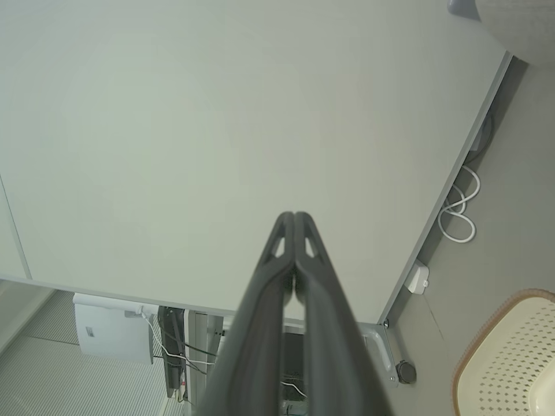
1. Give me the range from the camera to the basket at column 541, row 352. (in cm) Round it.
41cm.
2. How far is the point at column 359, row 65 located from the basket at column 541, row 352? (in cm) Round it.
61cm.
3. Check which of the point at column 546, row 97 and the point at column 151, row 357 is farther from the camera.
The point at column 151, row 357.
4. Check which of the point at column 188, row 278 and the point at column 478, row 106 is farther from the camera.
The point at column 188, row 278.
